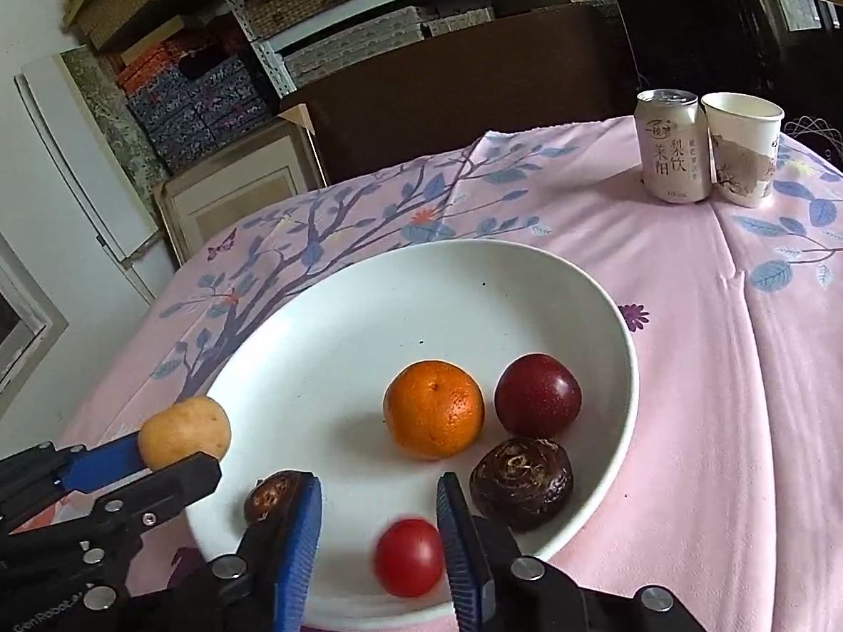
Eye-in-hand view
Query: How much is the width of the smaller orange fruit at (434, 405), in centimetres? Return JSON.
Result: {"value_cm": 4.5}
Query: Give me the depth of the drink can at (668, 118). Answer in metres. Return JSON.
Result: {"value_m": 0.237}
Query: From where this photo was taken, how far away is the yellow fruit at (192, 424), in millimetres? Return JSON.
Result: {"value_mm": 169}
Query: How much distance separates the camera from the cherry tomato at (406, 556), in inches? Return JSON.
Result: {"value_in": 5.9}
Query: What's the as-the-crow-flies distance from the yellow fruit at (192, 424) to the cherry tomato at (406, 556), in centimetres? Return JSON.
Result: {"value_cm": 10.0}
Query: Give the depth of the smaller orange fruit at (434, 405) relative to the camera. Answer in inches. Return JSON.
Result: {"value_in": 7.5}
